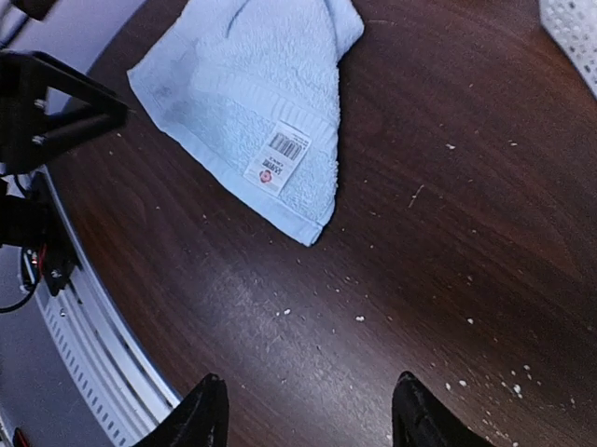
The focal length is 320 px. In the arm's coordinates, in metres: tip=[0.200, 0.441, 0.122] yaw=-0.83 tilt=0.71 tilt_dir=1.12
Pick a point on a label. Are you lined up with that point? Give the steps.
Label: at (281, 155)
Where the gripper would land if lowered vertically: (359, 342)
Gap right in the image ≈ -0.047 m
Gap up in the image ≈ 0.130 m
Image right, in the arm's axes = (cos(yaw), sin(yaw)) = (cos(-0.83), sin(-0.83)) = (0.675, -0.738)
Image up, in the arm's axes = (-sin(yaw), cos(yaw)) = (0.738, 0.675)
Move = gap right × image right + gap up × image up = -0.047 × (0.675, -0.738) + 0.130 × (0.738, 0.675) = (0.064, 0.122) m
New position = tip + move = (0.200, 0.441) + (0.064, 0.122) = (0.264, 0.563) m
Length of the move = √(0.064² + 0.122²) = 0.138 m
Lined up (within 0.02 m)? 0.138 ≥ 0.02, so no
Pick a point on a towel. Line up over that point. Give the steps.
Towel: at (237, 83)
Where the gripper would land if lowered vertically: (359, 342)
Gap right in the image ≈ -0.076 m
Gap up in the image ≈ 0.189 m
Image right, in the arm's axes = (cos(yaw), sin(yaw)) = (cos(-0.83), sin(-0.83)) = (0.675, -0.738)
Image up, in the arm's axes = (-sin(yaw), cos(yaw)) = (0.738, 0.675)
Move = gap right × image right + gap up × image up = -0.076 × (0.675, -0.738) + 0.189 × (0.738, 0.675) = (0.088, 0.184) m
New position = tip + move = (0.200, 0.441) + (0.088, 0.184) = (0.288, 0.625) m
Length of the move = √(0.088² + 0.184²) = 0.204 m
Lined up before the move (within 0.02 m)? 0.204 ≥ 0.02, so no
